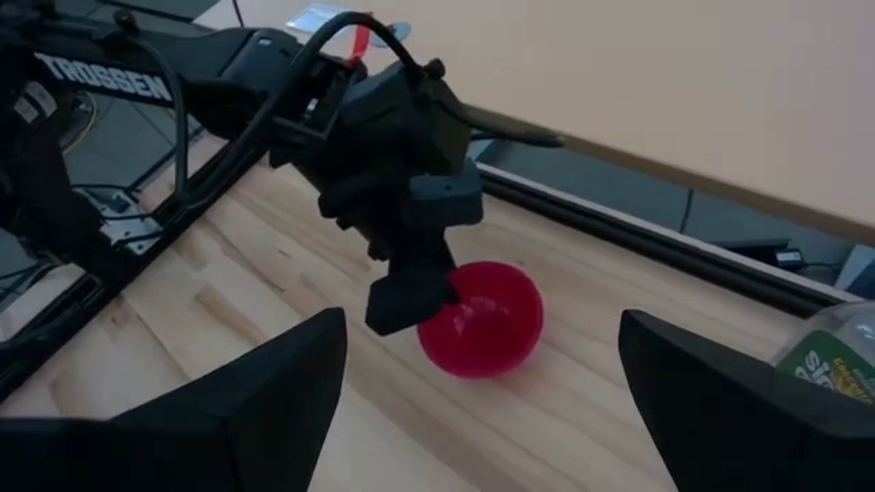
Which of the two, the green label near [822, 361] or the red bowl near [479, 336], is closer to the fingers of the gripper? Answer in a sentence.
Answer:
Comparing distances from the fingertips to the green label near [822, 361] and to the red bowl near [479, 336], the shorter one belongs to the green label.
